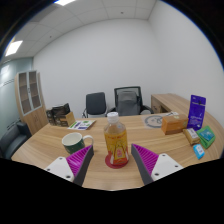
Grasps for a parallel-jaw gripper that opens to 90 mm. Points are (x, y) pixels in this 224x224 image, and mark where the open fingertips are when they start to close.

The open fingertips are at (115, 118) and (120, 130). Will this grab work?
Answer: Yes

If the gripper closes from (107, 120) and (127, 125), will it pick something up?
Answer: Yes

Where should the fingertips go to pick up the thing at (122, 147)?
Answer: [[102, 124], [125, 124]]

